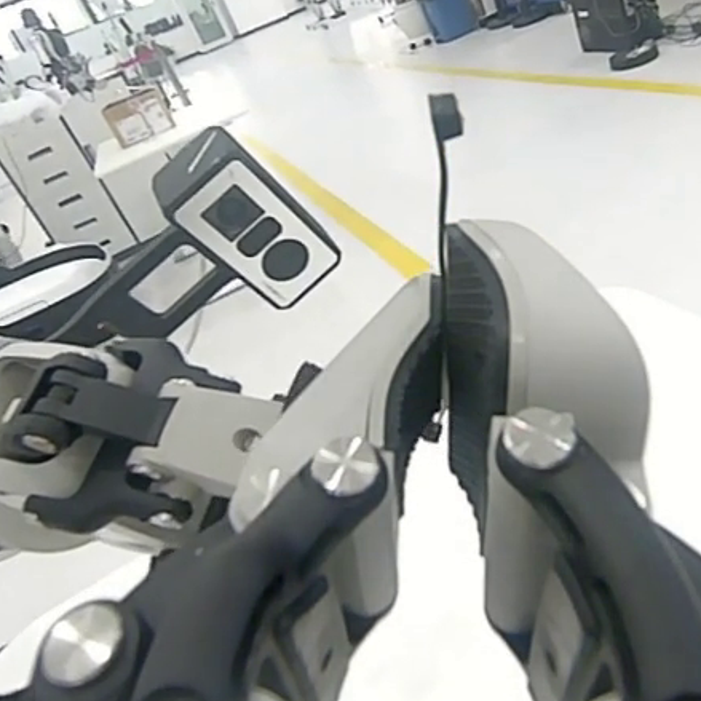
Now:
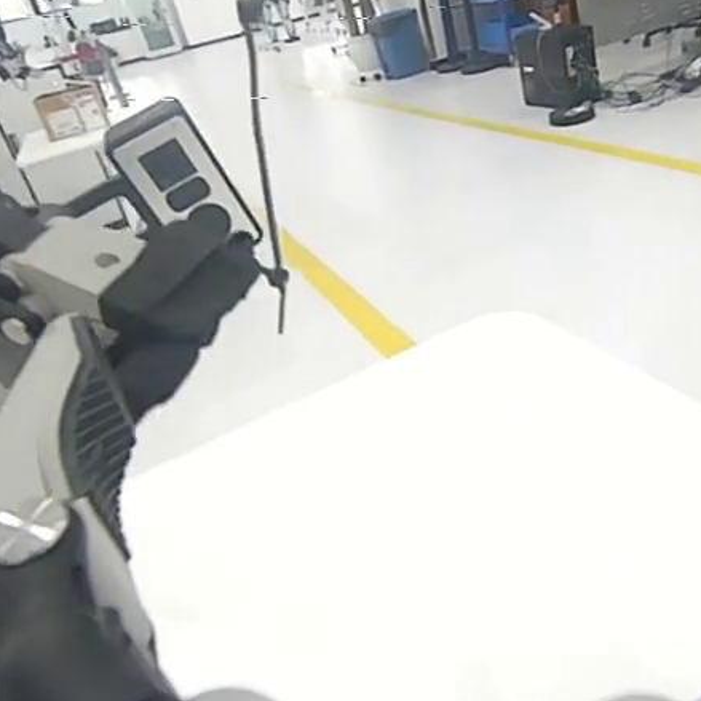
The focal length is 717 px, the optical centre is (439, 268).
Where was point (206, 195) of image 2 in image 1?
[277, 233]
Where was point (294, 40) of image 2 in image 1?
[340, 15]
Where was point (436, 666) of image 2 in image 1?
hidden
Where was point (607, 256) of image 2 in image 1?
[686, 202]
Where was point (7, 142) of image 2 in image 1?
[83, 154]
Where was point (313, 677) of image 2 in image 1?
[446, 700]
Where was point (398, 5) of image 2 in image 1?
out of view
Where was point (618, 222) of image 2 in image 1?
[695, 165]
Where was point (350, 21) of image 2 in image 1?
out of view
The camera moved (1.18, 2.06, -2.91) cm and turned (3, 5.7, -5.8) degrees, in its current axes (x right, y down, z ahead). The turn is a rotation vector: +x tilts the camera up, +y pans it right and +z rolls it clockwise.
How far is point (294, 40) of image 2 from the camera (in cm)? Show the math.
Match in image 1: (340, 15)
Lens distortion: small
Corrected for the turn = (340, 15) rotated by (-3, -5.7, 5.8) degrees = (293, 40)
Disparity in x = 293 - 294 = -1 px, too small to triangulate
Depth: about 634.7 cm
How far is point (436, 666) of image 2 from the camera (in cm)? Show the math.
Match in image 1: hidden, so can't triangulate
Depth: about 37.8 cm
